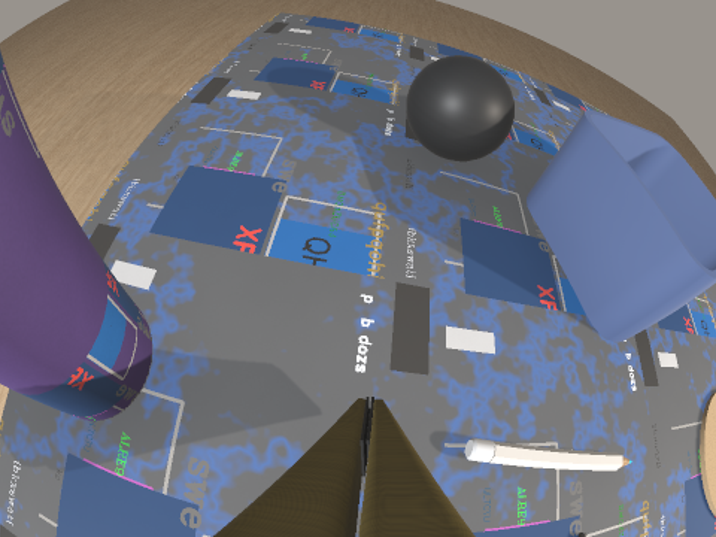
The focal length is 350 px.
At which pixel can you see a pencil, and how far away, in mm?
[542,457], 108 mm

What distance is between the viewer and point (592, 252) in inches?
6.02

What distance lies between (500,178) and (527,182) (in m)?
0.02

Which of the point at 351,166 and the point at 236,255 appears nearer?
the point at 236,255

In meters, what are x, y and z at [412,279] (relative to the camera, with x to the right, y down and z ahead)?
(0.025, 0.005, 0.155)

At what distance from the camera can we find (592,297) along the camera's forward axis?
0.15 meters

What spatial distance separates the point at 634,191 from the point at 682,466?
0.17 m

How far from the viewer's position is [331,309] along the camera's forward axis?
5.52 inches

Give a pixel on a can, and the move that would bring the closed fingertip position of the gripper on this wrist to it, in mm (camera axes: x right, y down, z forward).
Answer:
(35, 237), offset (-69, -54, -58)

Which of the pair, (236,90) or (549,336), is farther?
(236,90)

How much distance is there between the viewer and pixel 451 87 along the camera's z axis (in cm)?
15.8

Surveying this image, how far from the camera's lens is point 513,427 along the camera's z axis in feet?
0.40

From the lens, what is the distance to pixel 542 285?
166mm

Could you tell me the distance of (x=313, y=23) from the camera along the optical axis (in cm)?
32.3

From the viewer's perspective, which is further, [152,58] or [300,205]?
[152,58]

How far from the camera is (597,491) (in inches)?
4.22

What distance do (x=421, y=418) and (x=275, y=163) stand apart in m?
0.15

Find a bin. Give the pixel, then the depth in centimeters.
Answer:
[628,227], 12.9 centimeters

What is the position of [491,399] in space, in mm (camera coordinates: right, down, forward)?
(55, 54, 129)

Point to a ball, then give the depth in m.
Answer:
(460, 108), 0.160 m

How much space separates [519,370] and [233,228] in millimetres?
146
